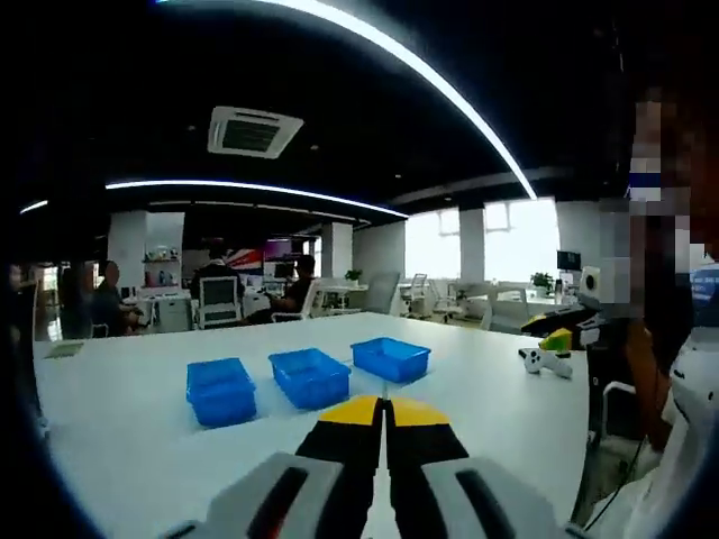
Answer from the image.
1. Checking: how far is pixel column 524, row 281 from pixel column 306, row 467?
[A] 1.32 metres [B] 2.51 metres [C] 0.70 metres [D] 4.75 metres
D
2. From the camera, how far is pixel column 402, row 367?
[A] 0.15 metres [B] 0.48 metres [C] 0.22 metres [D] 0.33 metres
B
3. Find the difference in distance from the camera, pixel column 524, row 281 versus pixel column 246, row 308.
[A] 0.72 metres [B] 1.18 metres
B
